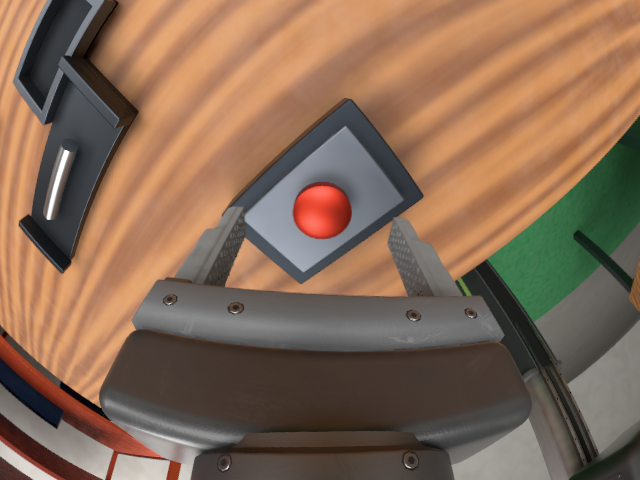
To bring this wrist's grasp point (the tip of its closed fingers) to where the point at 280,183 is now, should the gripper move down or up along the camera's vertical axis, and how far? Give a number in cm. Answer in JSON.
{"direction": "up", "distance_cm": 3.3}

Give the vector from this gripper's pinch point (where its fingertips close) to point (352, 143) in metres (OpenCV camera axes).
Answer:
(0.024, -0.059, 0.015)

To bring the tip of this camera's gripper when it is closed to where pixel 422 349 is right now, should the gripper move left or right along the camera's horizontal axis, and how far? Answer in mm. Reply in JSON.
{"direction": "right", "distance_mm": 28}

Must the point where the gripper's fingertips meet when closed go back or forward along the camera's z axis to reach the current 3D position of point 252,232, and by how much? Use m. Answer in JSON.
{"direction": "forward", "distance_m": 0.059}

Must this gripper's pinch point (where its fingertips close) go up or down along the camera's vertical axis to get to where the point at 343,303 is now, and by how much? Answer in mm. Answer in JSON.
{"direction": "down", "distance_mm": 27}

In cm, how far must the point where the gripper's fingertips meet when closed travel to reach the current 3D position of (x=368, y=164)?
6.3

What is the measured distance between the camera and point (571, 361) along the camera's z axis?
257.8cm

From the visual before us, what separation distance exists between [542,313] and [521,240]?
42.41 inches

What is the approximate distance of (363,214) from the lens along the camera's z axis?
209 mm

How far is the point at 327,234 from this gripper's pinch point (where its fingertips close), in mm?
39

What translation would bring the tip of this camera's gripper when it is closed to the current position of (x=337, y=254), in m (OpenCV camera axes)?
(0.016, 0.022, 0.072)

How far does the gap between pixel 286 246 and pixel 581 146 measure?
0.375 metres

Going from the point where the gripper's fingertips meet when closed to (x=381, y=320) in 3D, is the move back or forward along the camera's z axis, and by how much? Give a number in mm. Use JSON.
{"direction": "back", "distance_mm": 93}

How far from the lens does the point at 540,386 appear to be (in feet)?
1.379

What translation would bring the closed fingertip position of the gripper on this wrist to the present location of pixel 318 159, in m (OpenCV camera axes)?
(0.000, -0.049, 0.022)

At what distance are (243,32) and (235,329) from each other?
0.724ft

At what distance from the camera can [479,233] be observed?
0.268 meters

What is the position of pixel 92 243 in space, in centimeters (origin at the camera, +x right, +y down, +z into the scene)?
(-30.5, 0.5, 26.8)

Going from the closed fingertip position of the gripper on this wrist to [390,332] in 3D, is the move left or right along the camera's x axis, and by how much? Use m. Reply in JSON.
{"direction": "right", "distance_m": 0.020}

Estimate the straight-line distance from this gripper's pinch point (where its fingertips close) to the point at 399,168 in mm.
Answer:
83
